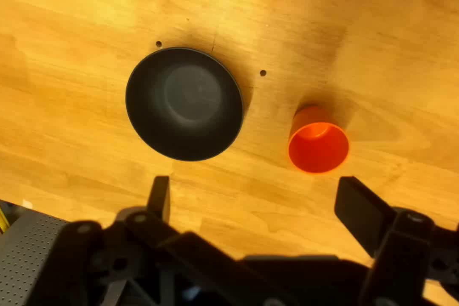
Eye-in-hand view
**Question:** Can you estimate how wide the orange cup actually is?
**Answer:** about 89mm

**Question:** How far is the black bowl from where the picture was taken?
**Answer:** about 499mm

